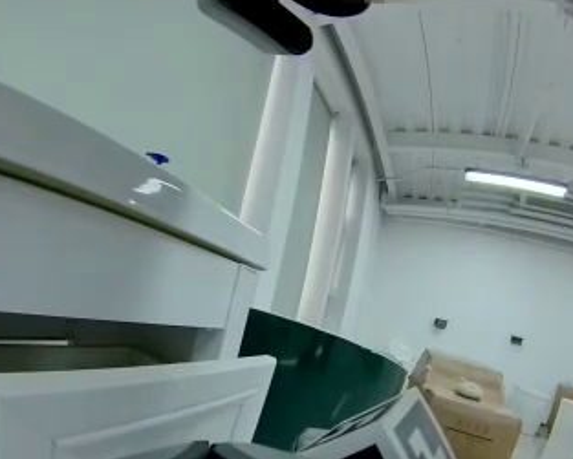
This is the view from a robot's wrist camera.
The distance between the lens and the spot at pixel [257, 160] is 1.61 m.
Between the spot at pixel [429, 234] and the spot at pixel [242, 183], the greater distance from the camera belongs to the spot at pixel [429, 234].
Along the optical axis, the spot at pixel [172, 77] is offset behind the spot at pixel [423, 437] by 1.00 m.
